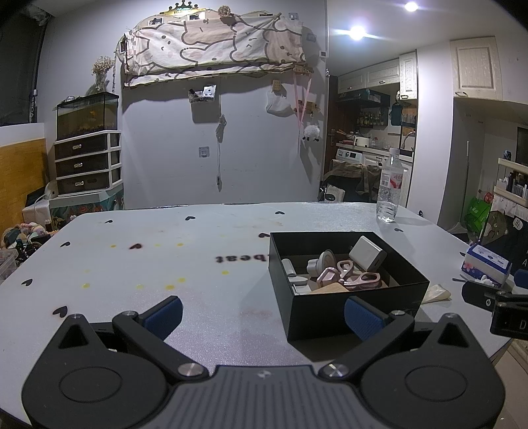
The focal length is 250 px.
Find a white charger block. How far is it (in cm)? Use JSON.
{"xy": [367, 255], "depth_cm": 38.5}
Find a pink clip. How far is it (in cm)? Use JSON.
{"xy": [328, 276], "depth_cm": 34.4}
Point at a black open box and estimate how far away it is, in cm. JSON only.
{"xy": [313, 315], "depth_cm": 26.7}
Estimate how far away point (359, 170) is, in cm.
131.2
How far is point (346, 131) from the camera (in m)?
3.262
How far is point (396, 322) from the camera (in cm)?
8.3
